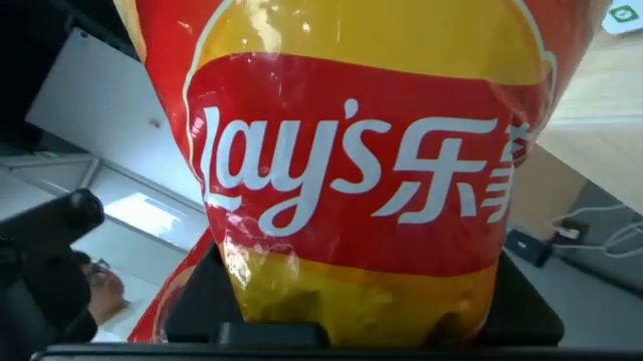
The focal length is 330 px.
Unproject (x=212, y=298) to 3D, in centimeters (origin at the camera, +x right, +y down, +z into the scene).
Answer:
(-2.5, 2.6, 7.3)

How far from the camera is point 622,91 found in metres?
0.282

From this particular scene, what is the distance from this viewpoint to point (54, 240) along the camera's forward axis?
0.209 metres

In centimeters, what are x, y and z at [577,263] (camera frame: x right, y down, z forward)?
(119.8, 38.4, 153.6)

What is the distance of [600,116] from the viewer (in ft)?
0.958

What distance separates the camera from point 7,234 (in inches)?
7.30

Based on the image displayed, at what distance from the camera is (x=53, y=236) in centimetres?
21.0

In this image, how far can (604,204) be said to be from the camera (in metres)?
1.239

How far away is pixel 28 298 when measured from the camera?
7.30 inches

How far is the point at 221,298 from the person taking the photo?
7.3 centimetres

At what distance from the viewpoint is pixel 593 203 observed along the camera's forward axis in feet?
4.195

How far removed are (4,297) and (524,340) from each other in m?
0.242

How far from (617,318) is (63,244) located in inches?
71.64

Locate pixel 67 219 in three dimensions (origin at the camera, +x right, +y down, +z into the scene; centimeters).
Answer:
(-17.6, 2.6, 22.3)
